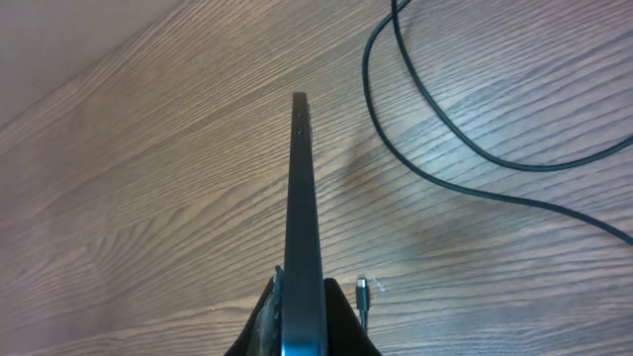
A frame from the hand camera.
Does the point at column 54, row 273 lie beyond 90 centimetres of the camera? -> No
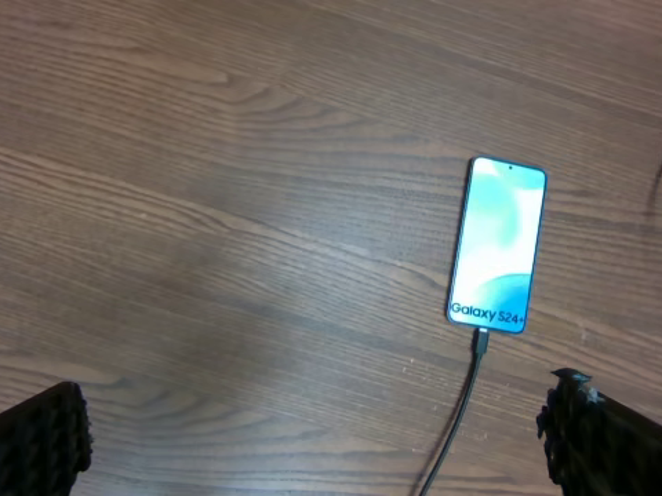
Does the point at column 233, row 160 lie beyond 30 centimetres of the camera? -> Yes
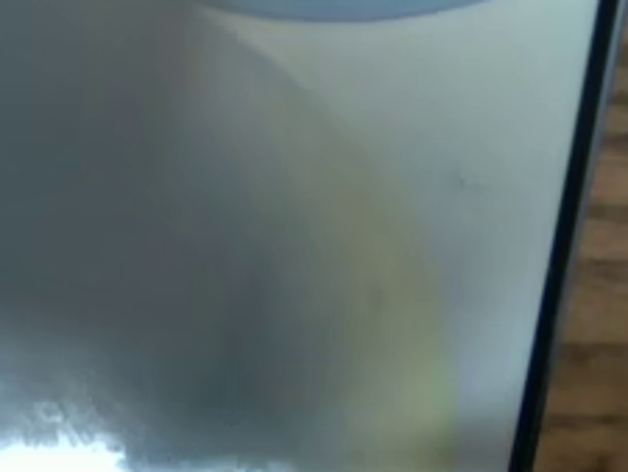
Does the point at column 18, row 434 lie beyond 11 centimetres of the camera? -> No
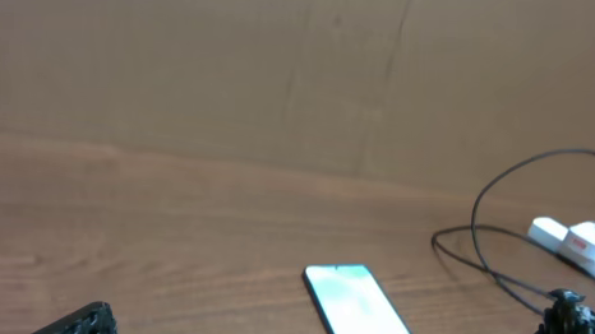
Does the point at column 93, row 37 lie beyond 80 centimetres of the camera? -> No
